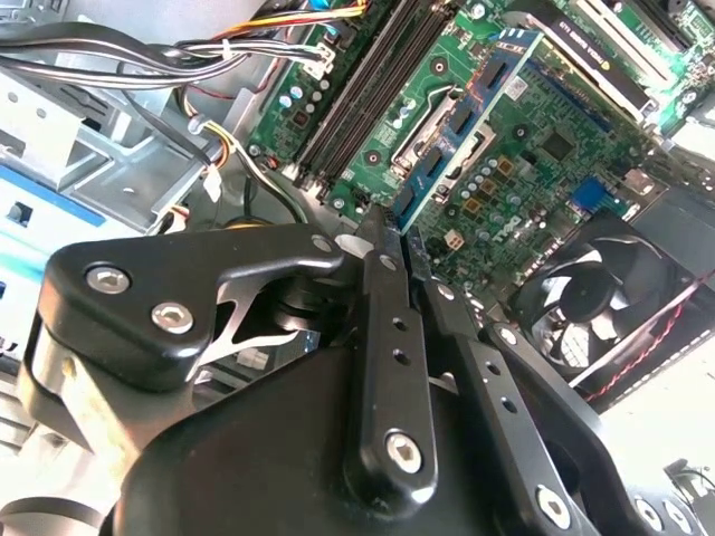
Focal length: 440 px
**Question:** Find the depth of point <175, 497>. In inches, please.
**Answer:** 2.1 inches

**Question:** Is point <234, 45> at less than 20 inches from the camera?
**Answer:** Yes

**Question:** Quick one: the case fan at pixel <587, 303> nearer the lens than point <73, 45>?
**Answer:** No

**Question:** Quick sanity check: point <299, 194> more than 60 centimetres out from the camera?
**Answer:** No

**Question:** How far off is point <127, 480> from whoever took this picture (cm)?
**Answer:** 5.6 centimetres

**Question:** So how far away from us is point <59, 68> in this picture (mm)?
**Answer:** 198 millimetres

